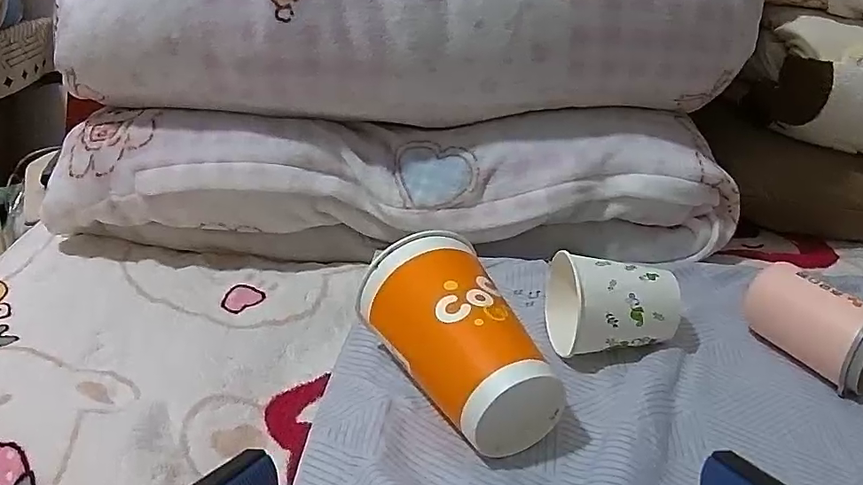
Moving a pointer leftward across the image, is the orange cup at (431, 301) reached after the pink bottle at (840, 336)?
Options: no | yes
yes
Would tapping the white paper cup at (604, 304) from the right move it closer to the middle of the image?
Options: yes | no
yes
From the camera's viewpoint, would 'go right of the white paper cup at (604, 304)' be a good hint for finding the orange cup at (431, 301)?
Options: yes | no
no
